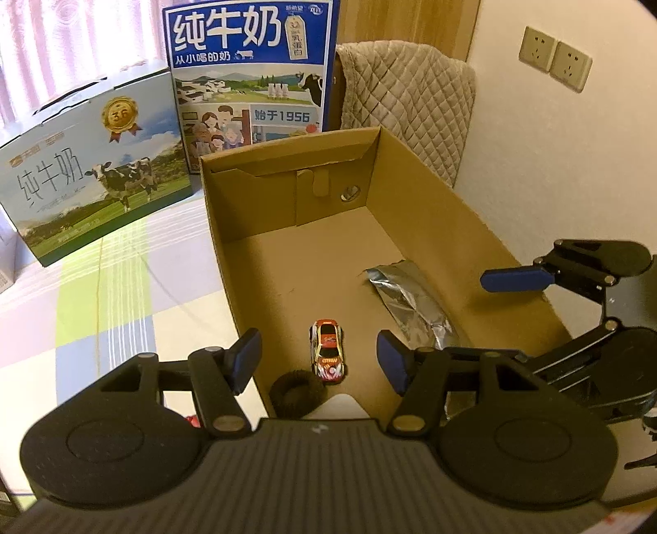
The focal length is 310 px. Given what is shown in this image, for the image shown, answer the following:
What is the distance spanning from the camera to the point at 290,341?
11.71 inches

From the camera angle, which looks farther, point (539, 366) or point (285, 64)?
point (285, 64)

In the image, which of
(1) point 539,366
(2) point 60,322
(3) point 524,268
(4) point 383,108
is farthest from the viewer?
(4) point 383,108

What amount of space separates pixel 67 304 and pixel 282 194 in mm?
316

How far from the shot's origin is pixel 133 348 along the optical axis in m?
0.275

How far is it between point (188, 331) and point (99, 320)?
0.122 metres

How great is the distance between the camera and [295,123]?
38.7cm

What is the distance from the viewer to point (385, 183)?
14.35 inches

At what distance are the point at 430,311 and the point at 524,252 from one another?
58.6 centimetres

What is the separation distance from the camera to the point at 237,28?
28.3cm

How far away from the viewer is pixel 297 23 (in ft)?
0.912

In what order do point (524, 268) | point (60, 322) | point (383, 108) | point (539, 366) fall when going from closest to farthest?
1. point (539, 366)
2. point (524, 268)
3. point (60, 322)
4. point (383, 108)

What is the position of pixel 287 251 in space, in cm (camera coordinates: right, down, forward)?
(-3.9, -1.2, 37.0)

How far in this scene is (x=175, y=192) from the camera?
15.98 inches

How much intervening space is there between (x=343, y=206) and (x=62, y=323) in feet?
1.332

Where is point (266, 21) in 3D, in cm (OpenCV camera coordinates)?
(-6.2, -28.2, 27.6)

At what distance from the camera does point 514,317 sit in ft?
0.732

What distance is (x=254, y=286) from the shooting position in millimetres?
334

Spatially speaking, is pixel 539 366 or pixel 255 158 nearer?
pixel 539 366

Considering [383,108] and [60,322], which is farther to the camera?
[383,108]

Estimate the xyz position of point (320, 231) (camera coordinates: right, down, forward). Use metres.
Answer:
(0.001, -0.039, 0.395)

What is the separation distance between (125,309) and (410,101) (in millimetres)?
603

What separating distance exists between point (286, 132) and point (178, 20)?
22.6cm
